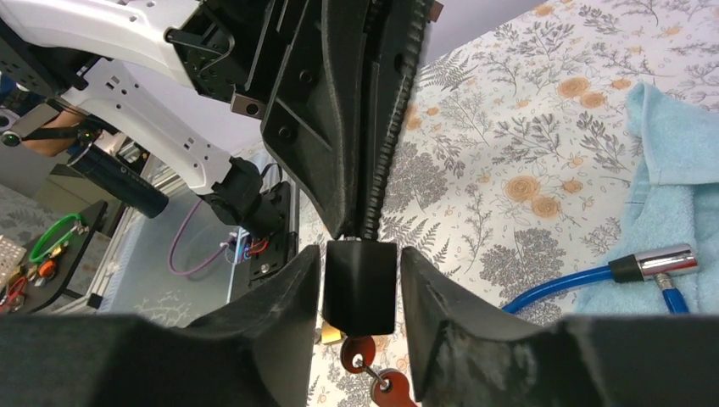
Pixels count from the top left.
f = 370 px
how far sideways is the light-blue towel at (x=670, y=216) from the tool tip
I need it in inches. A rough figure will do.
11 in right
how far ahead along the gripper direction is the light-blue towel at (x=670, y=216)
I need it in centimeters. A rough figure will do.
approximately 12 cm
